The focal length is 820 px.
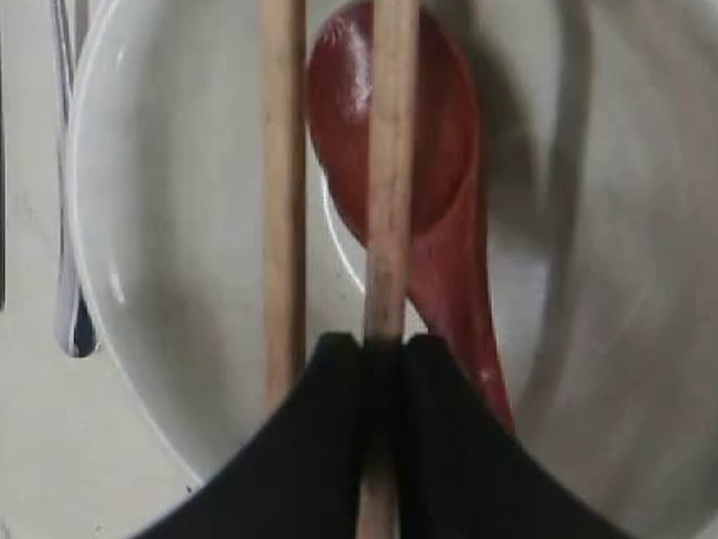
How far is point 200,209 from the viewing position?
0.588 ft

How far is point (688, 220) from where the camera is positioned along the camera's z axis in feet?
0.474

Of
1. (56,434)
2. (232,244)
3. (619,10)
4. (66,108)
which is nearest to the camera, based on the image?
(619,10)

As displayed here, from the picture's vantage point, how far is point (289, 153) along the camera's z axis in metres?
0.123

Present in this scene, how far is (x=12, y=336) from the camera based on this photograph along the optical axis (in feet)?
0.889

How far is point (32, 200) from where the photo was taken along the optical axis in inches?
9.83

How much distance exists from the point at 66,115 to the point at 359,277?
0.104 metres

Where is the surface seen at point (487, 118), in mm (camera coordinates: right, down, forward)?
(26, -30, 164)

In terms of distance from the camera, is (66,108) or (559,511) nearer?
(559,511)

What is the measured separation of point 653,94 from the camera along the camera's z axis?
0.142 m

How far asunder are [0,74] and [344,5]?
131 mm

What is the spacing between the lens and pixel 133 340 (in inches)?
6.77

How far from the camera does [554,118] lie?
0.516 feet

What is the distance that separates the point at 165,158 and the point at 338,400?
0.090 m

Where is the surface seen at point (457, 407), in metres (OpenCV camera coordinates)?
(0.011, 0.015, 0.096)

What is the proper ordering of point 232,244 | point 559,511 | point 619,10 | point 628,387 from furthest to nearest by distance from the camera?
1. point 232,244
2. point 628,387
3. point 619,10
4. point 559,511

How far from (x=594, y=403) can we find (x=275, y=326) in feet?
0.225

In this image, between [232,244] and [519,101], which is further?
[232,244]

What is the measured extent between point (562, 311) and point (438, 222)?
0.036m

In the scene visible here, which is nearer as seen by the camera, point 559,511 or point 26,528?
point 559,511

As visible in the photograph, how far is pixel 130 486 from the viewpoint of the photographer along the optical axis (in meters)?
0.262

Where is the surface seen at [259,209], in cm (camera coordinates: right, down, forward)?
(-2.3, -1.4, 18.9)

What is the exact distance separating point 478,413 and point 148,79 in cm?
9.7
